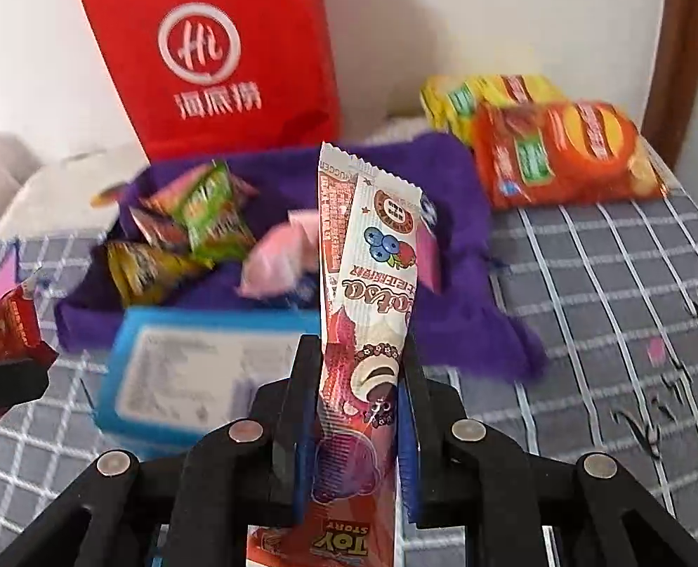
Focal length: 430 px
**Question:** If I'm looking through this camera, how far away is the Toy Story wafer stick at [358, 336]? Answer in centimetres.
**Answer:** 10.2 centimetres

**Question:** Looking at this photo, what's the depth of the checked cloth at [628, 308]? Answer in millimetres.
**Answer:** 283 millimetres

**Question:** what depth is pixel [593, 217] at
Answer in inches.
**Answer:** 13.6 inches

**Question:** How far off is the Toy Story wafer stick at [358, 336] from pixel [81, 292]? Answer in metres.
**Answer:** 0.302 metres

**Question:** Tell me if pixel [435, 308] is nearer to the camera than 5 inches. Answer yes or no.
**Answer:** No

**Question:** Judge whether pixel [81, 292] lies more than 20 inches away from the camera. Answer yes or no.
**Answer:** No

